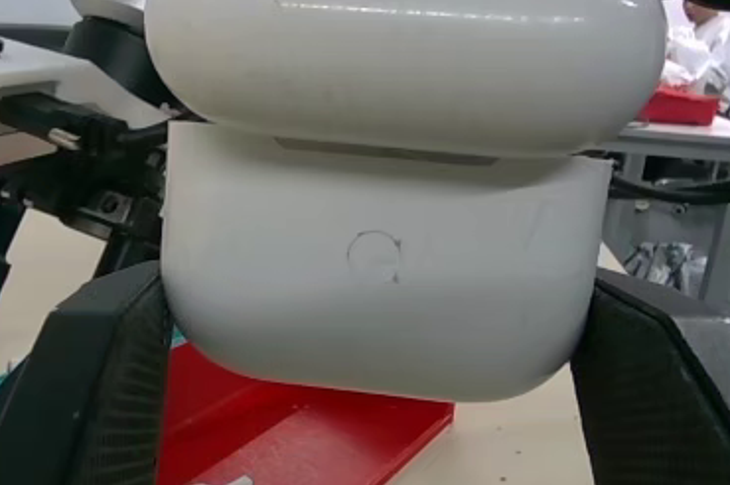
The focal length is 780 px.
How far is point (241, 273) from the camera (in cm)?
8.8
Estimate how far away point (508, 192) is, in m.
0.084
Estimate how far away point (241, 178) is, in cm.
8.7
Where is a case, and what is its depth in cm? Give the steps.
Location: (385, 178)
Edges: (163, 249), (592, 285)
Apparent span = sqrt((592 - 163)**2 + (285 - 249)**2) = 431 px
Real span ~ 4.9 cm
Distance from the camera = focal length * real span / apparent span = 780 * 4.9 / 431 = 8.9 cm
